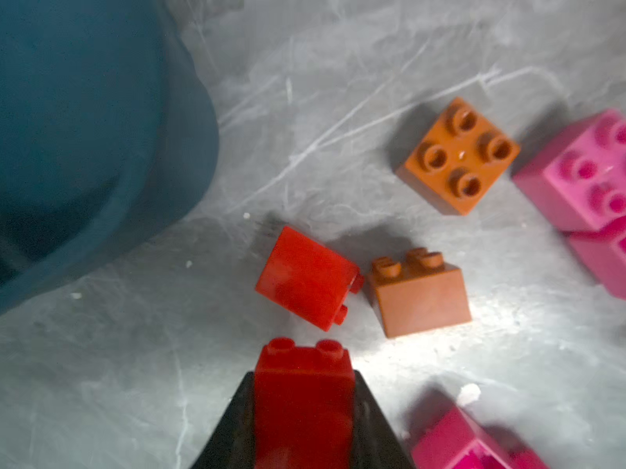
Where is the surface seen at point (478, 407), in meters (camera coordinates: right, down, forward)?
(0.080, 0.079, 0.128)

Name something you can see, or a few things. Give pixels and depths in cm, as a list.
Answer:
- red lego brick [301,410]: 7.3 cm
- teal bin [65,142]: 13.5 cm

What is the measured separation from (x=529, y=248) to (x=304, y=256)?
0.342 ft

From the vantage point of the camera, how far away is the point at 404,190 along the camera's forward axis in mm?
126

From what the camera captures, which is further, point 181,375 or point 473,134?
point 181,375

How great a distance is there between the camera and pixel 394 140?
125 mm

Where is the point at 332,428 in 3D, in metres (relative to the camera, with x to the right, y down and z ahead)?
(0.005, 0.051, 0.073)

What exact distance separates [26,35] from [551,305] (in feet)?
0.951

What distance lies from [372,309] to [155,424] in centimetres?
13.5

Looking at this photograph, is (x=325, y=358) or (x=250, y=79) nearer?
(x=325, y=358)

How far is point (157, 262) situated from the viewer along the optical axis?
0.139 m

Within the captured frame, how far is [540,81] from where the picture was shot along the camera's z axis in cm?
11.8

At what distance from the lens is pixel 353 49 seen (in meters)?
0.124

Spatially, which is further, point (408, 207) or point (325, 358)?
point (408, 207)

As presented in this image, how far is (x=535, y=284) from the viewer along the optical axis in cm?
12.3

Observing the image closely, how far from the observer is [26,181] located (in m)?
0.138

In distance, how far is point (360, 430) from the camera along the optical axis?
0.068m

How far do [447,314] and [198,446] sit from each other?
147 millimetres
